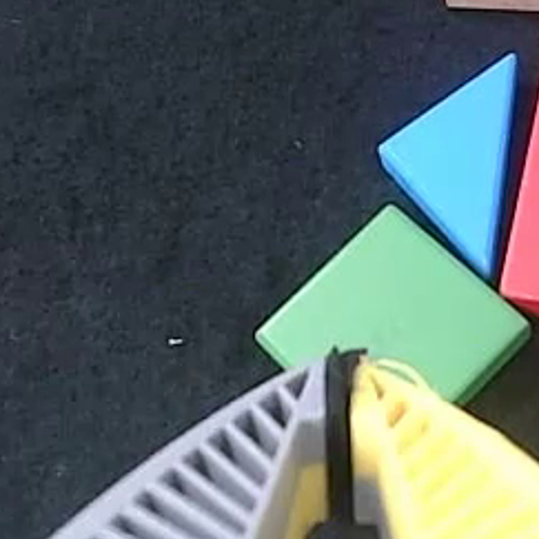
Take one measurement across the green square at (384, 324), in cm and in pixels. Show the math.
True size ≈ 3.5 cm
Opposite edges: (323, 266), (467, 402)
Size in pixels = √((467 − 323)² + (402 − 266)²) = 198 px
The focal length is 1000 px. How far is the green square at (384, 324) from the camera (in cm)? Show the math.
Depth = focal length × true size ÷ size in pixels = 1000 × 3.5 ÷ 198 = 17.7 cm
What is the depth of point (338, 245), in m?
0.19
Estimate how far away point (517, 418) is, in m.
0.17
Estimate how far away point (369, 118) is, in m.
0.20
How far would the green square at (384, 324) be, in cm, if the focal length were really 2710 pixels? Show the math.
Depth = focal length × true size ÷ size in pixels = 2710 × 3.5 ÷ 198 = 47.9 cm
